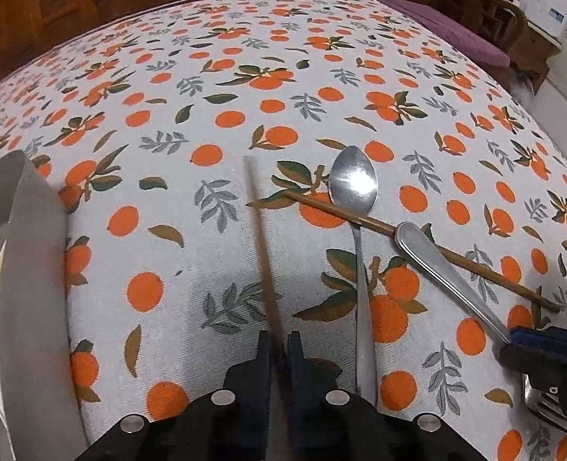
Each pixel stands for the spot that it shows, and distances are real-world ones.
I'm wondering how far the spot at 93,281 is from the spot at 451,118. 30.8 cm
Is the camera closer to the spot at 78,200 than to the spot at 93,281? nope
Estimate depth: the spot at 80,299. 13.0 cm
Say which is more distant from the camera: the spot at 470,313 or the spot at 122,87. the spot at 122,87
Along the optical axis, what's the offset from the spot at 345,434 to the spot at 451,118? 17.0 cm
